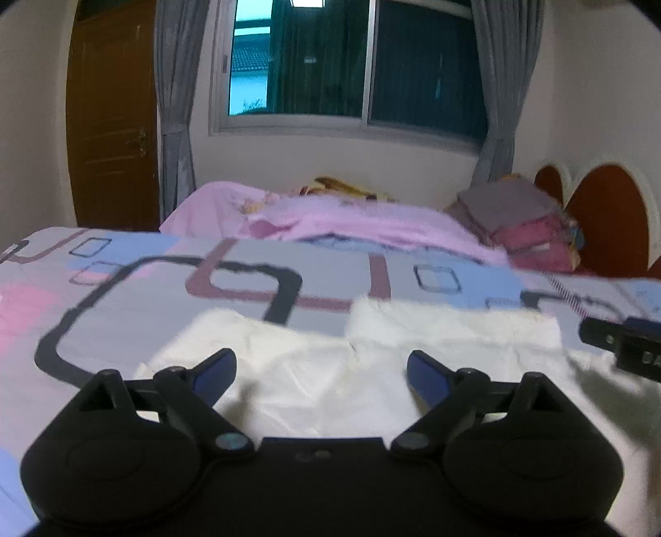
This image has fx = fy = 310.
Q: how far away is the surface at (x=368, y=86) from the camera in this shot
A: 1.47 meters B: 0.73 meters
A: A
Q: how far away is the surface at (x=490, y=184) from the camera in this shot
A: 1.44 meters B: 0.66 meters
A: A
Q: how far away is the surface at (x=329, y=498) from the camera in this shot
A: 0.02 meters B: 0.05 meters C: 0.10 meters
A: B
Q: how far away is the surface at (x=238, y=110) from the camera in this shot
A: 0.91 meters B: 0.55 meters C: 1.52 meters
A: C
Q: how far away is the surface at (x=102, y=115) from the camera in this shot
A: 1.33 meters B: 2.38 meters
A: A
